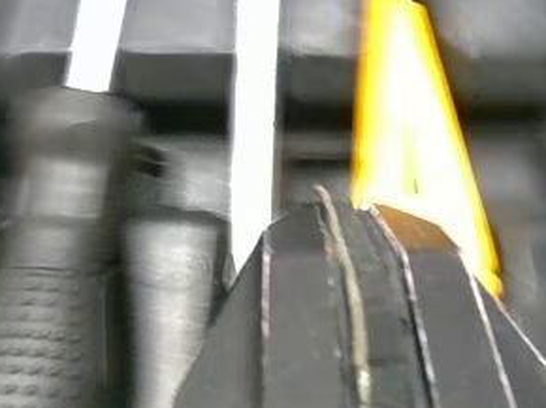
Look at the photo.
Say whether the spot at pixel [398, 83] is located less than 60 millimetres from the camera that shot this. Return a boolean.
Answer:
false
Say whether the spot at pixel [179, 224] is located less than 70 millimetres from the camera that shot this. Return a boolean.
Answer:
false
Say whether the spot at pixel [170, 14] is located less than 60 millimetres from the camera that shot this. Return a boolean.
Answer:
false
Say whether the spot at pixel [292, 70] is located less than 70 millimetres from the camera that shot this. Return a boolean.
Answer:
false
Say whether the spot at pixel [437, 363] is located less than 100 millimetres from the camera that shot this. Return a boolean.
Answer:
true
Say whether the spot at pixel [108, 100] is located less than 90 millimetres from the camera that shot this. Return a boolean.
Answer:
false
